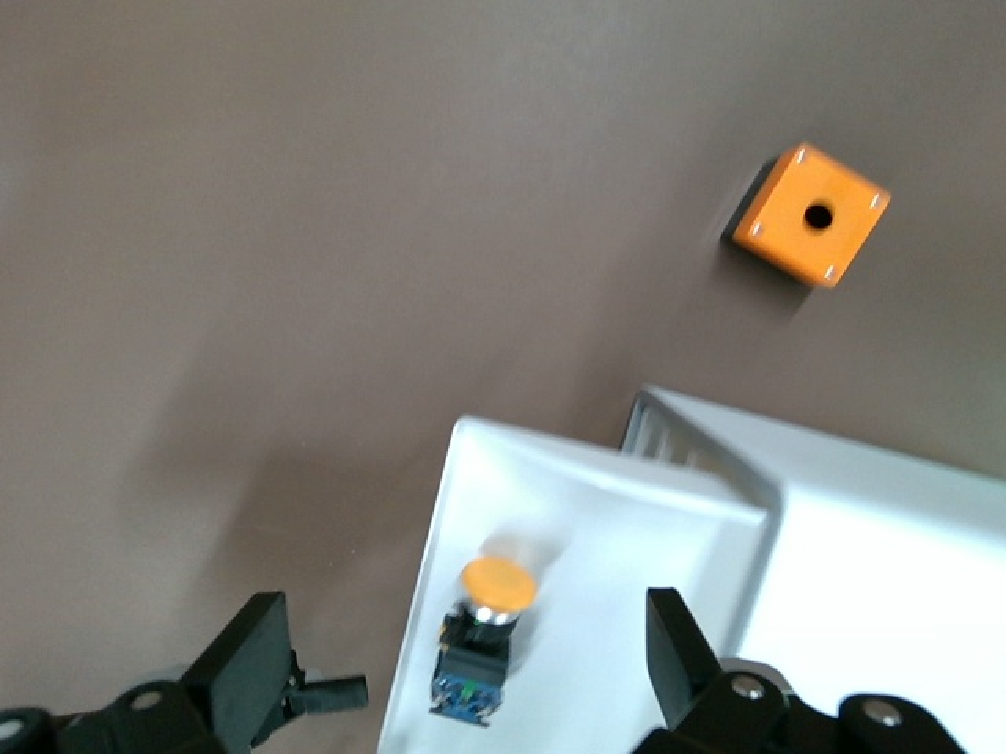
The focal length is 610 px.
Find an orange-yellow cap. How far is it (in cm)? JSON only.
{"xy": [497, 585], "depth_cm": 30.0}
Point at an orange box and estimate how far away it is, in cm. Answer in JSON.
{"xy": [808, 219], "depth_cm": 43.9}
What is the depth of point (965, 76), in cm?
47.2
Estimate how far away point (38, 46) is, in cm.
47.6
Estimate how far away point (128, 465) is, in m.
0.539
